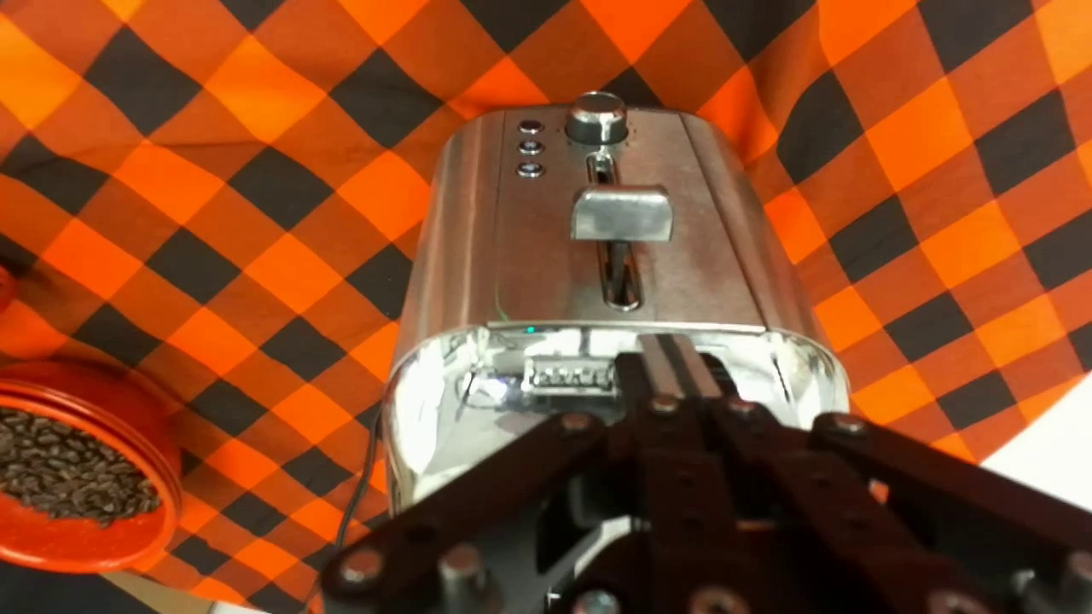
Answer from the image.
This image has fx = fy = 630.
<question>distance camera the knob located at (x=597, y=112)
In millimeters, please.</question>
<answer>256</answer>
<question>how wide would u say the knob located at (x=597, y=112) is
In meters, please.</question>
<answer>0.024</answer>
